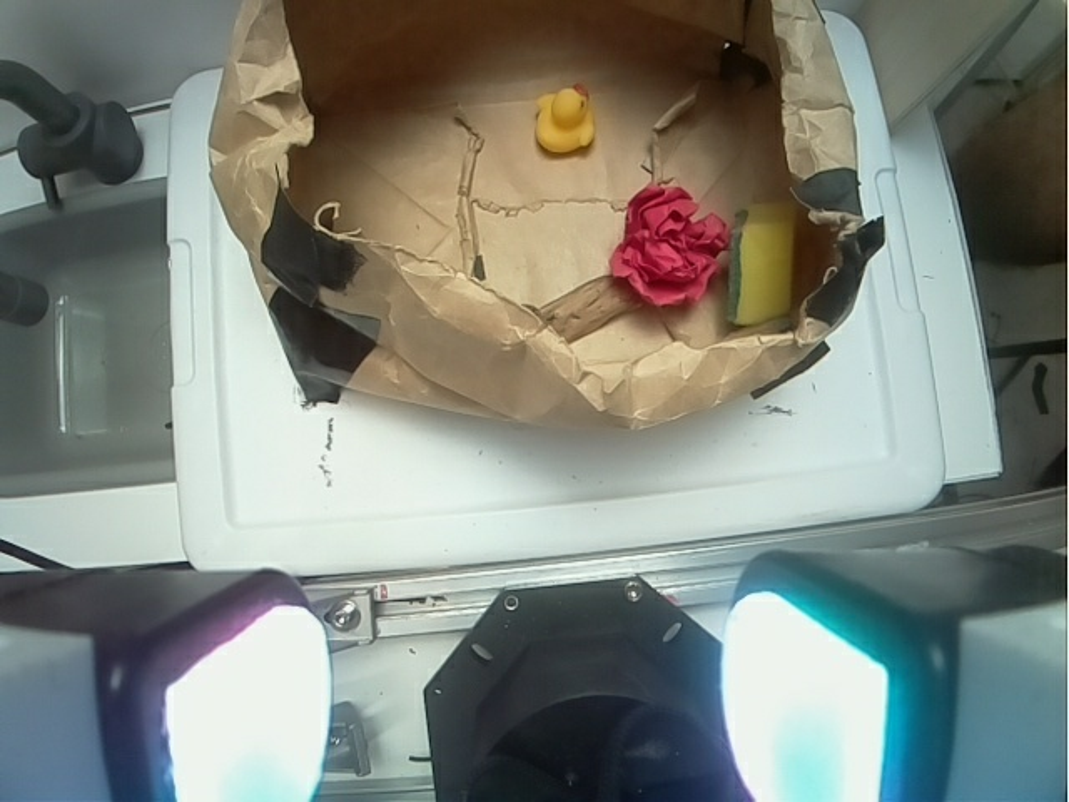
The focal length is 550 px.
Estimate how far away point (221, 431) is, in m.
0.296
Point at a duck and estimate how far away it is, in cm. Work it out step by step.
Location: (565, 116)
Edge pixels: (557, 92), (570, 150)
Size in pixels = √((570 - 557)² + (150 - 92)²) = 59 px
True size ≈ 3.0 cm
Depth = focal length × true size / size in pixels = 550 × 3.0 / 59 = 28.0 cm
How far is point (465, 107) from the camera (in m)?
0.302
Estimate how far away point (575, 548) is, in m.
0.284
